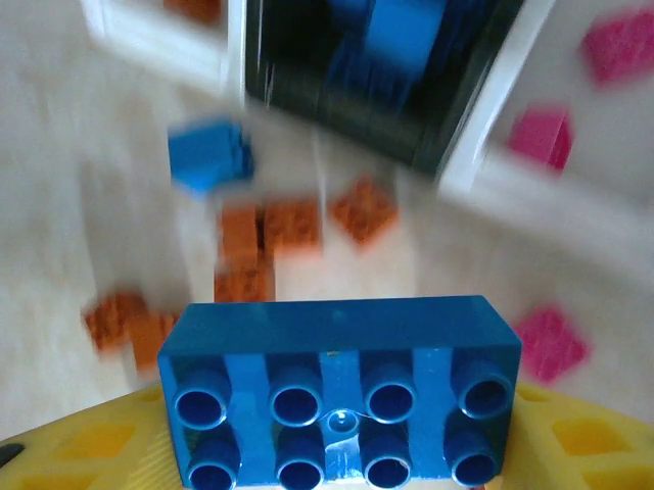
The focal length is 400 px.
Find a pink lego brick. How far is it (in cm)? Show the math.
Pixel: (553, 347)
Opposite edges: (527, 316), (566, 370)
Size in the image = sqrt((566 - 527)**2 + (370 - 316)**2) = 67 px
Real size ~ 3.3 cm
Depth = focal length * real size / size in the image = 400 * 3.3 / 67 = 19.7 cm
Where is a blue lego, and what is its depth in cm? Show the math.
Pixel: (302, 395)
Opposite edges: (165, 398), (513, 390)
Size in the image = sqrt((513 - 165)**2 + (398 - 390)**2) = 348 px
Real size ~ 5.9 cm
Depth = focal length * real size / size in the image = 400 * 5.9 / 348 = 6.8 cm
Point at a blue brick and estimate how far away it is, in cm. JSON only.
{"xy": [403, 26], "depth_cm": 20.9}
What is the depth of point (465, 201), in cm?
23.6
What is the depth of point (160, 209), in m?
0.267
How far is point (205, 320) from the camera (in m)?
0.077
